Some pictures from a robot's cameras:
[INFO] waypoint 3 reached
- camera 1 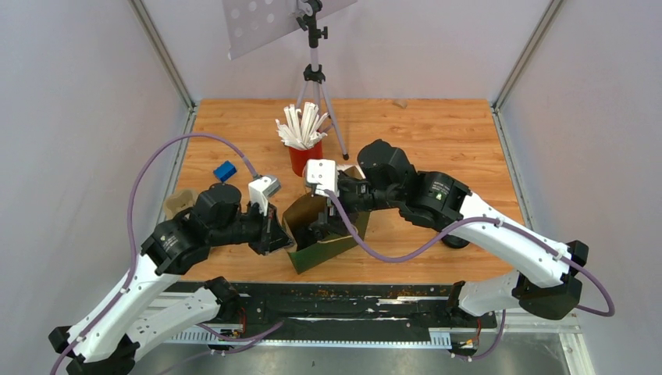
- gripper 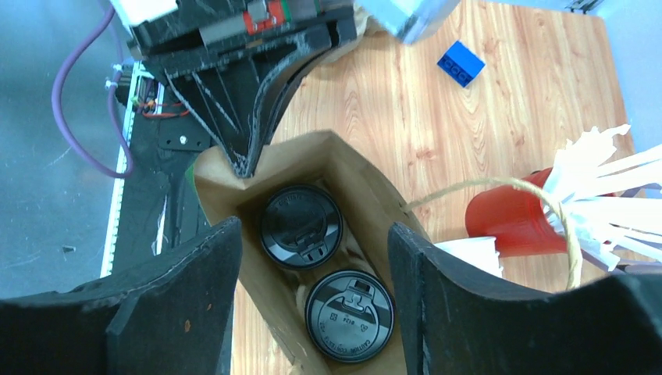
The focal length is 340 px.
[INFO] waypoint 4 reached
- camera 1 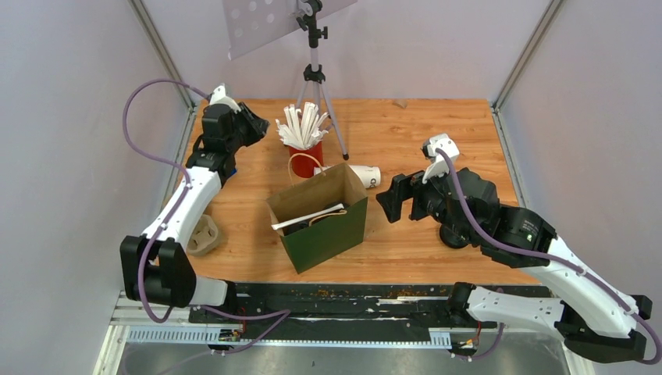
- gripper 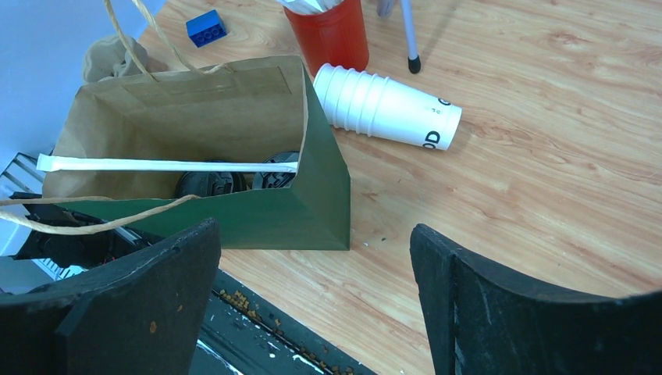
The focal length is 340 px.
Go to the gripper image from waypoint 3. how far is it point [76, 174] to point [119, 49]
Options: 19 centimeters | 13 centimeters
19 centimeters
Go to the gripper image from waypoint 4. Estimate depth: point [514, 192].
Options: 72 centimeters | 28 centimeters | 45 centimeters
45 centimeters
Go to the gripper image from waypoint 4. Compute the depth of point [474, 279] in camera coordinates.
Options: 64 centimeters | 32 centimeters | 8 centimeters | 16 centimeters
8 centimeters
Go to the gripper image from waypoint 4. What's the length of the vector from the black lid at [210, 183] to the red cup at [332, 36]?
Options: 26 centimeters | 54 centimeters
26 centimeters
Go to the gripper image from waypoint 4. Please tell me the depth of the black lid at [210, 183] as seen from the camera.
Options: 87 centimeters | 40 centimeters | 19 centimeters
40 centimeters
